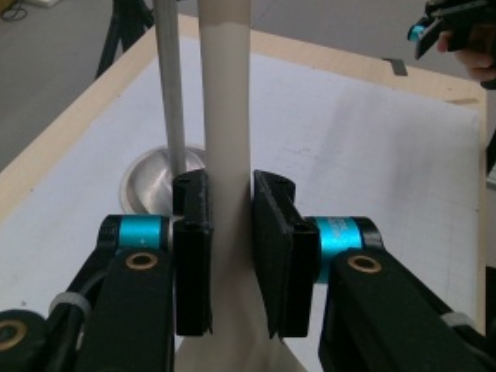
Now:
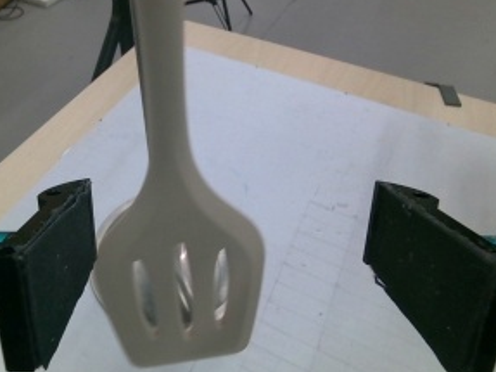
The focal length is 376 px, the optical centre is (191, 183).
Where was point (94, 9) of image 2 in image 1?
[93, 8]
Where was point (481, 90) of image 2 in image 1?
[457, 69]
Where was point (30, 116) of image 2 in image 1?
[41, 109]
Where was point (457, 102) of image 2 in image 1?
[404, 73]
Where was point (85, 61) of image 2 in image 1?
[89, 56]
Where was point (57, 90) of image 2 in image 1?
[65, 84]
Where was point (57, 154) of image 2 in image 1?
[87, 123]
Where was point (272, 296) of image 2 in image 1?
hidden
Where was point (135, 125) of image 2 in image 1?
[146, 99]
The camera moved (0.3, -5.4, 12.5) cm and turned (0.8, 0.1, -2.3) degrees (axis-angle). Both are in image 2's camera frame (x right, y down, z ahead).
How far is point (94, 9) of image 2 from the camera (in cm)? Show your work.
In image 1: (93, 8)
Lens distortion: small
Corrected for the turn = (93, 8) rotated by (-0.8, -0.1, 2.3) degrees = (100, 10)
Disparity in x = 100 - 94 = 6 px, too small to triangulate
Depth by eye ≈ 188.9 cm
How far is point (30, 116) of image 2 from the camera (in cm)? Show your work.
In image 1: (41, 109)
Lens distortion: small
Corrected for the turn = (41, 109) rotated by (-0.8, -0.1, 2.3) degrees = (44, 108)
Disparity in x = 44 - 30 = 14 px
Pixels from centre = 44 - 191 = -147 px
Depth = (focal length * move right - pixels from centre * move ahead) / disparity = (376 * 0.3 - (-147) * 12.5) / 14 = (112.8 - (-1837.5)) / 14 = 1950.3 / 14 = 139.3 cm
